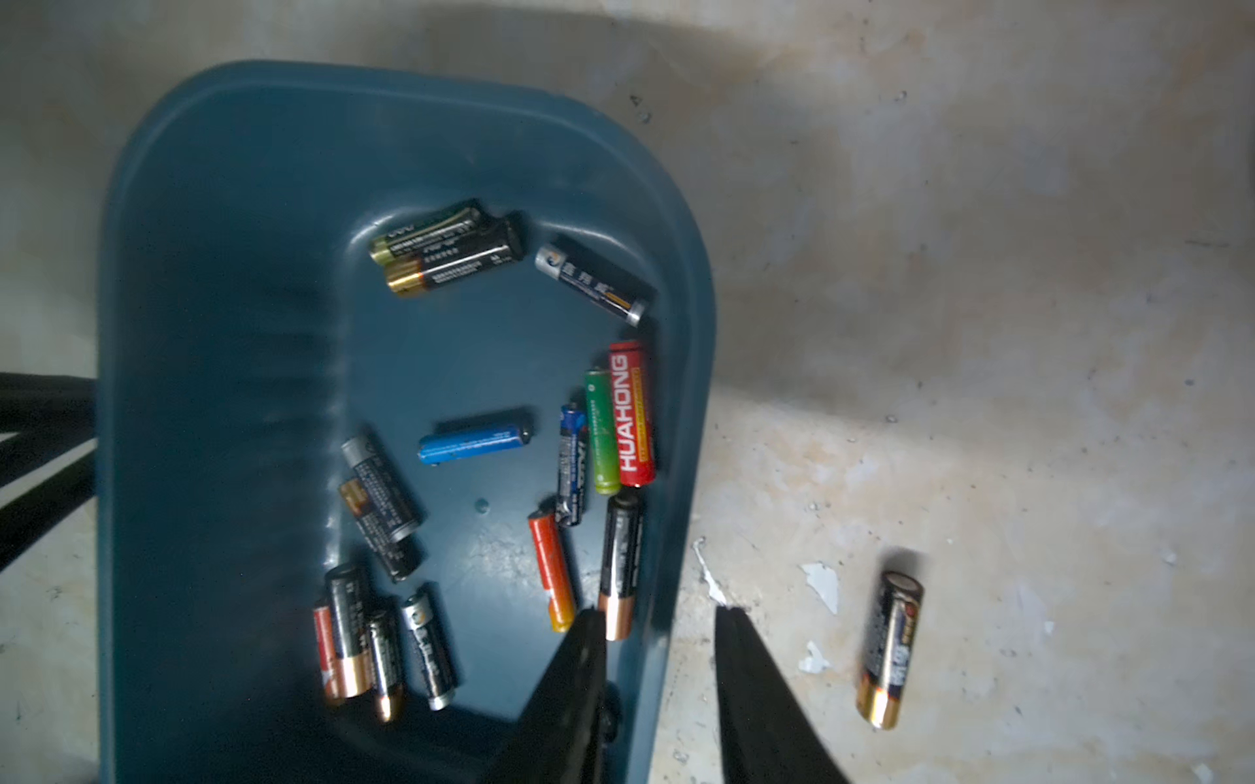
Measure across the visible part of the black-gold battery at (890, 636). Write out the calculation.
Actual size ≈ 5.1 cm
Endpoints: (872, 725), (904, 574)
Size in pixels = √((904 − 872)² + (725 − 574)²) = 154 px
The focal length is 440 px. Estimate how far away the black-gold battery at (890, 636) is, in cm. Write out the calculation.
Distance = focal length × actual size / size in pixels = 440 × 5.1 / 154 = 14.6 cm
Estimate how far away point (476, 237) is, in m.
0.154
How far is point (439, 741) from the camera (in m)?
0.186
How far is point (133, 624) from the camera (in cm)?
12.3
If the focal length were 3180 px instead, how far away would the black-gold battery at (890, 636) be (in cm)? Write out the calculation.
Distance = focal length × actual size / size in pixels = 3180 × 5.1 / 154 = 105.3 cm
